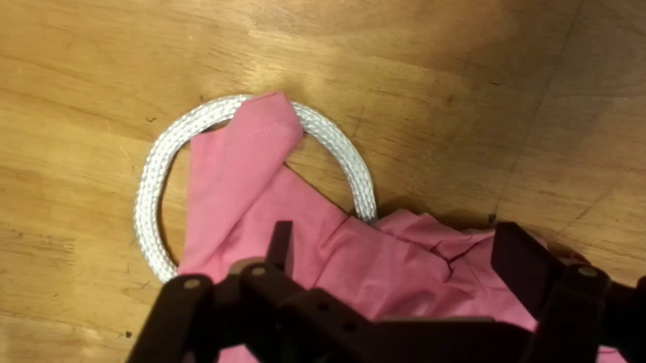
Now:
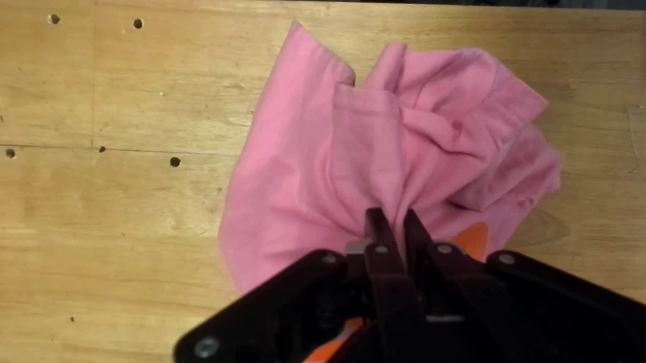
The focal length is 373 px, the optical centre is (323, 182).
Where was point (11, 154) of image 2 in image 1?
out of view
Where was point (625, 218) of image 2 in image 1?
out of view
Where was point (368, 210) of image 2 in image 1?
moved
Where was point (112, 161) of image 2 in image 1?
out of view
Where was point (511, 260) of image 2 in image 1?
on the gripper
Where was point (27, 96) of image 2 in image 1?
out of view
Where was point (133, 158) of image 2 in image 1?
out of view
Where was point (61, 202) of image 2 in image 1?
out of view
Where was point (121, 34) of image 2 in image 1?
out of view
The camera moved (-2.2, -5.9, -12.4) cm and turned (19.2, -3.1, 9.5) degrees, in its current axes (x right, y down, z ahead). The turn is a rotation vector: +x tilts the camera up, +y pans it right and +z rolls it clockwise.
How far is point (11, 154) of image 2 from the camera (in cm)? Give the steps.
Same point in image 1: out of view, so can't triangulate
Depth: about 36.0 cm
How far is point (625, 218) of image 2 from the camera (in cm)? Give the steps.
Same point in image 1: out of view, so can't triangulate
Depth: about 33.4 cm
